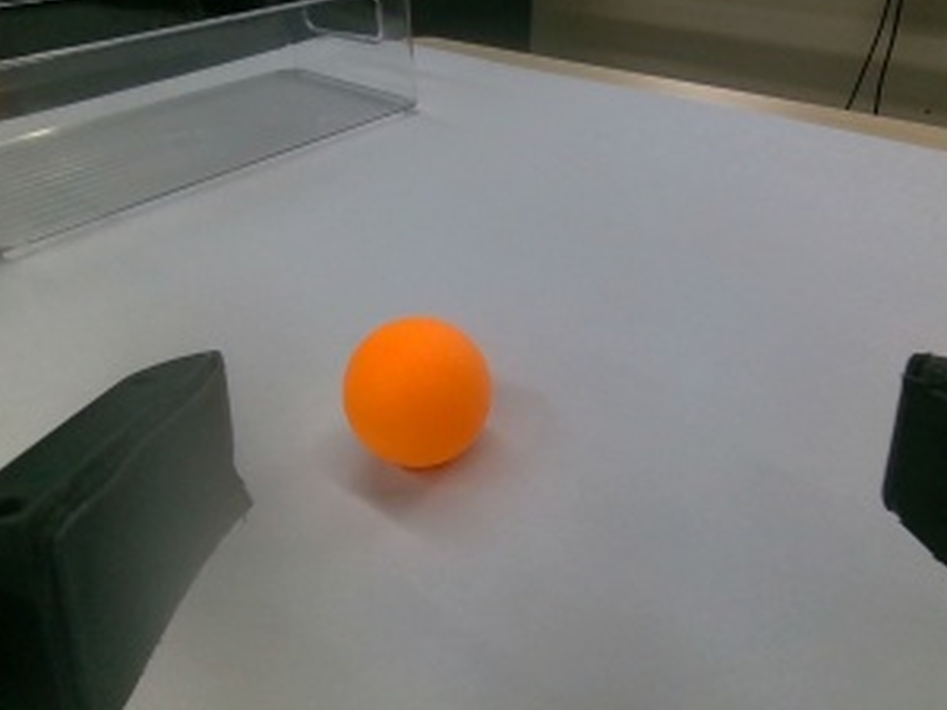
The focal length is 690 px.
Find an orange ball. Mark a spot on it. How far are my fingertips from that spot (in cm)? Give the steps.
Where the fingertips would meet: pixel (548, 370), depth ~ 11.2 cm
Orange ball: pixel (418, 377), depth ~ 17.1 cm
Ahead = object depth - fingertip depth = 17.1 - 11.2 = 5.9 cm
Right of the fingertips ~ -2.8 cm
Down from the fingertips ~ 0.5 cm
Distance = sqrt(ahead**2 + right**2 + down**2) = sqrt(5.9**2 + (-2.8)**2 + 0.5**2) = 6.5 cm
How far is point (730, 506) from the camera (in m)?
0.17
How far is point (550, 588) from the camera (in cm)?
15.7
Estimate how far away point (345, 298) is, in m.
0.26
